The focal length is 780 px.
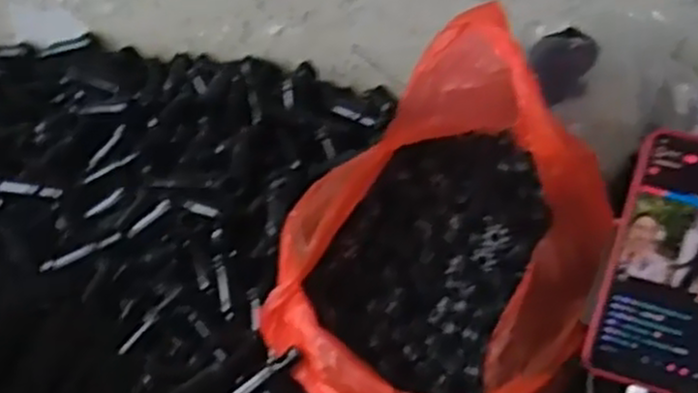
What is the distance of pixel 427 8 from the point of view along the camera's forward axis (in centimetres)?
77.9

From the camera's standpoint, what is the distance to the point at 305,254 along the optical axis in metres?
0.55

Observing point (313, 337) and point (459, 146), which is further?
point (459, 146)

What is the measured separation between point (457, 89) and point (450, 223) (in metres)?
0.10

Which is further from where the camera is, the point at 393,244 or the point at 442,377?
the point at 393,244

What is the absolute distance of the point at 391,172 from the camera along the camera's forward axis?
60.8 centimetres

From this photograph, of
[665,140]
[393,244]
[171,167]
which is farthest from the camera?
[171,167]

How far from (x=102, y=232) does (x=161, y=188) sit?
0.197 ft

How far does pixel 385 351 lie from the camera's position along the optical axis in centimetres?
54.0

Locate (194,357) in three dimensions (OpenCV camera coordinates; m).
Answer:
(-0.112, 0.116, 0.551)

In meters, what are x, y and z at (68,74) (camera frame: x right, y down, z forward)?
(-0.278, -0.121, 0.759)

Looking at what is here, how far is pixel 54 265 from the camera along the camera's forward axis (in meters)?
0.61

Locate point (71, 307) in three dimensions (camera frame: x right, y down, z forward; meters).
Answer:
(-0.210, 0.084, 0.575)

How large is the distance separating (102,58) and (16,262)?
0.25 metres

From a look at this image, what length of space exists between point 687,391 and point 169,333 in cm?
35.0

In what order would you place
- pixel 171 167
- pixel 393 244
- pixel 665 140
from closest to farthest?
pixel 665 140 < pixel 393 244 < pixel 171 167

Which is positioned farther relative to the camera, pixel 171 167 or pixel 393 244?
pixel 171 167

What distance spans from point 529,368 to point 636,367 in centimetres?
6.8

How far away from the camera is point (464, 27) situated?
54.4cm

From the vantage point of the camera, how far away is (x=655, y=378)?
0.51m

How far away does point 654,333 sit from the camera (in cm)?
50.6

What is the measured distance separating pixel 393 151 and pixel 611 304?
19.1 centimetres

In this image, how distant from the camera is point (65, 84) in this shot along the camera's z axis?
2.491 ft
